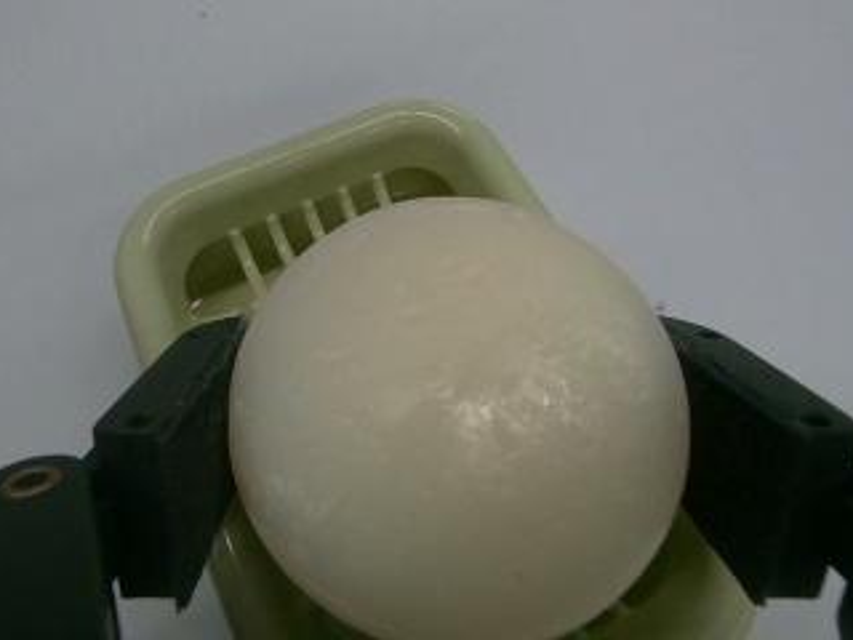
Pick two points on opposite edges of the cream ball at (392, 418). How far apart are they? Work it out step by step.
Physical span ≈ 6.1 cm
Endpoints: (230, 418), (686, 418)
Span in pixels = 686 - 230 = 456 px
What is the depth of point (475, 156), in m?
0.13
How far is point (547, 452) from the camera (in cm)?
6.9
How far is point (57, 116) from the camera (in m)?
0.17
